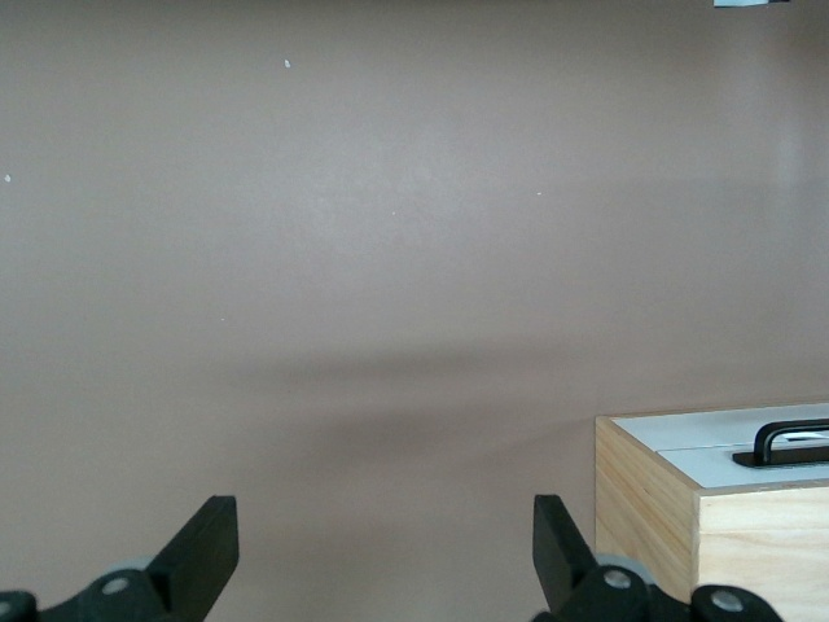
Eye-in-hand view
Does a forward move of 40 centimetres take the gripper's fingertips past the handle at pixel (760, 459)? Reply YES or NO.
YES

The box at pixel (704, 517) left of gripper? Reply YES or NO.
NO

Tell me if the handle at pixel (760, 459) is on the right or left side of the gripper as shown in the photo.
Right

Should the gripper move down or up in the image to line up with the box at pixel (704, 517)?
Down

